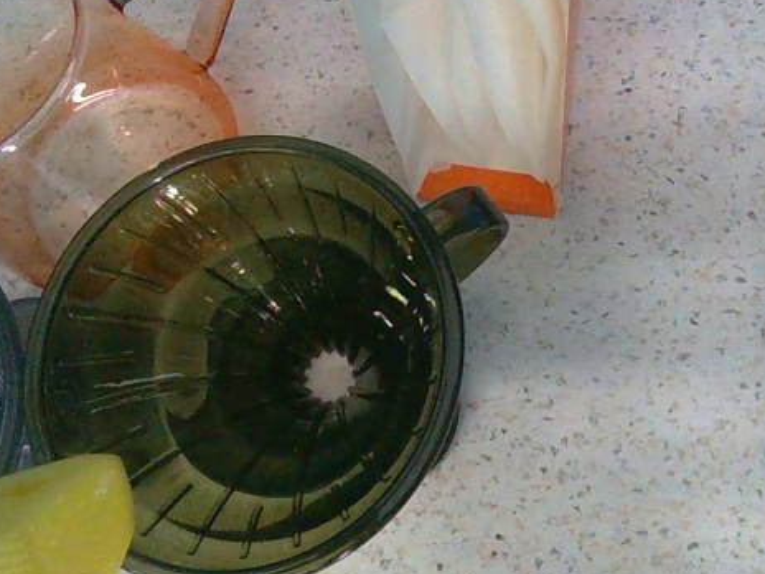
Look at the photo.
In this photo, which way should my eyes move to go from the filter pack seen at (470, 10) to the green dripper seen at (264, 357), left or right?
Left

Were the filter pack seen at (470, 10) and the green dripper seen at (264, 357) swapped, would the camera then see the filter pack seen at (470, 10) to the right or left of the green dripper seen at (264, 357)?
Left

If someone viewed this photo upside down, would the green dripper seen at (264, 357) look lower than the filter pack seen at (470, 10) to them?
No

